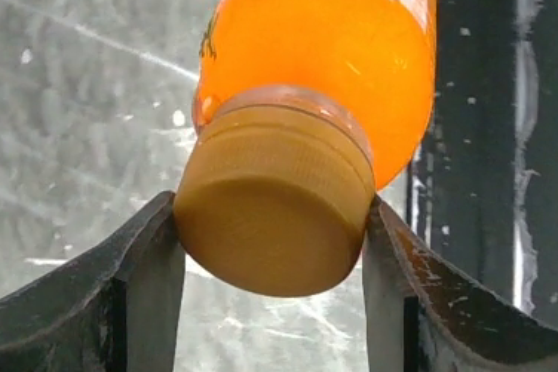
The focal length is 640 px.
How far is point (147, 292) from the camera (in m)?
0.107
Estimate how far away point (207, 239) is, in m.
0.132
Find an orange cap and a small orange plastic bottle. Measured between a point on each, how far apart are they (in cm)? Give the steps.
Orange cap: pixel (276, 187), depth ≈ 11.9 cm
Small orange plastic bottle: pixel (312, 107), depth ≈ 13.0 cm
Offset in the image plane ≈ 1.7 cm
Depth offset = 13.0 − 11.9 = 1.1 cm
Total distance = √(offset in the image plane² + depth offset²) = √(1.7² + 1.1²) = 2.0 cm
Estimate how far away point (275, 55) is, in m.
0.140
